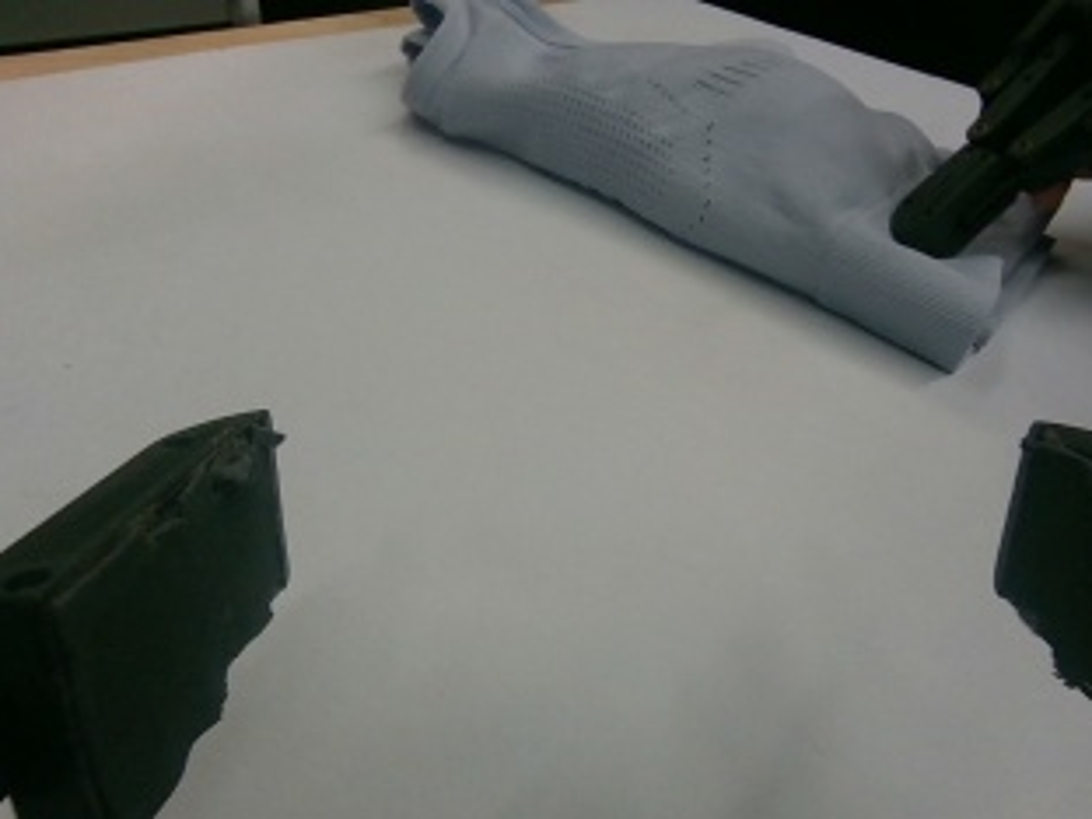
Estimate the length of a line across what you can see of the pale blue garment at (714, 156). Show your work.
Real span ≈ 8.4 cm
Opposite edges: (676, 237), (766, 48)
Apparent span = √((766 − 676)² + (237 − 48)²) = 209 px
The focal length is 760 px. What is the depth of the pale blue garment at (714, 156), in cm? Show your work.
Distance = focal length × real span / apparent span = 760 × 8.4 / 209 = 30.5 cm
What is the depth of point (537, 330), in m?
0.25
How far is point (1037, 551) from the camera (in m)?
0.08
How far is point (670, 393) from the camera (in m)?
0.23
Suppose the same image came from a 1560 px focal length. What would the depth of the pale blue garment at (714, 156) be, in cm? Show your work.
Distance = focal length × real span / apparent span = 1560 × 8.4 / 209 = 62.7 cm
